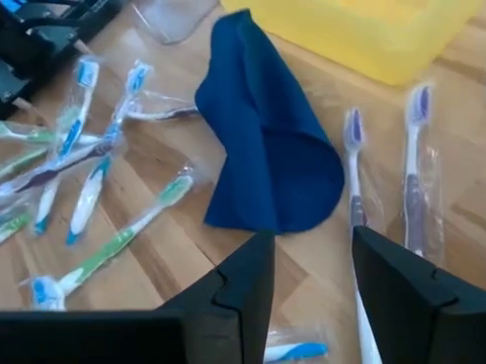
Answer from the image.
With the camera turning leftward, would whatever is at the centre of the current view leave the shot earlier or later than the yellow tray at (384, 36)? Later
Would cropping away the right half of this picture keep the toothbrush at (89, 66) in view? Yes
